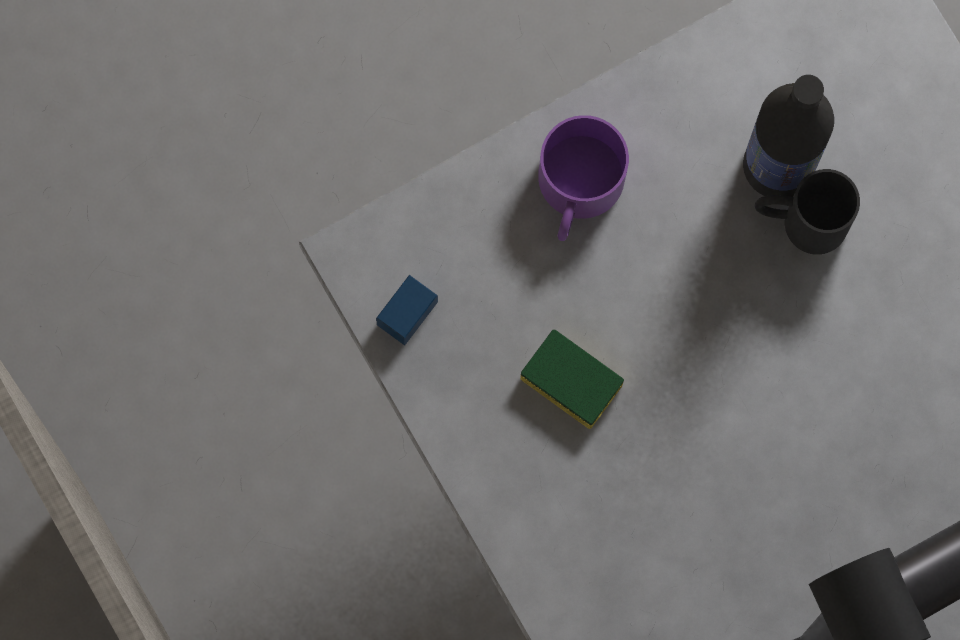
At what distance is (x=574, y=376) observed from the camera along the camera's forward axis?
3564 millimetres

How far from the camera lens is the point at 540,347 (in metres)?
3.570

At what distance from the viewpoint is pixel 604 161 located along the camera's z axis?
143.27 inches

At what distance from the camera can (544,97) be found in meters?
4.379

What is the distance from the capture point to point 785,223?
142.65 inches

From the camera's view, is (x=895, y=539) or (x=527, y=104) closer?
(x=895, y=539)

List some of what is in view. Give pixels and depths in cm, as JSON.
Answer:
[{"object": "sponge", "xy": [571, 379], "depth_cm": 356.4}, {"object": "mug", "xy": [816, 211], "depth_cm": 363.1}]

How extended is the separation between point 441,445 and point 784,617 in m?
0.396

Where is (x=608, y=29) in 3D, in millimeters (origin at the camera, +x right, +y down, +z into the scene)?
(164, -371, 4398)

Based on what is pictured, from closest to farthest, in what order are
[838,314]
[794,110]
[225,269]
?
[794,110], [838,314], [225,269]

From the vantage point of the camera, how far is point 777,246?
11.900 feet

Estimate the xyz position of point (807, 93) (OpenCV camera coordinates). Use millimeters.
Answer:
(318, -220, 3349)

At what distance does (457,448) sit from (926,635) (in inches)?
35.49

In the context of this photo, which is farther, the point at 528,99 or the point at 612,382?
the point at 528,99

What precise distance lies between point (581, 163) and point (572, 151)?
0.053 feet

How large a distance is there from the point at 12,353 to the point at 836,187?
1209 mm

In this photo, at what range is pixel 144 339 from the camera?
431.2 centimetres

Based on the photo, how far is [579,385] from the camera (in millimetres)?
3562
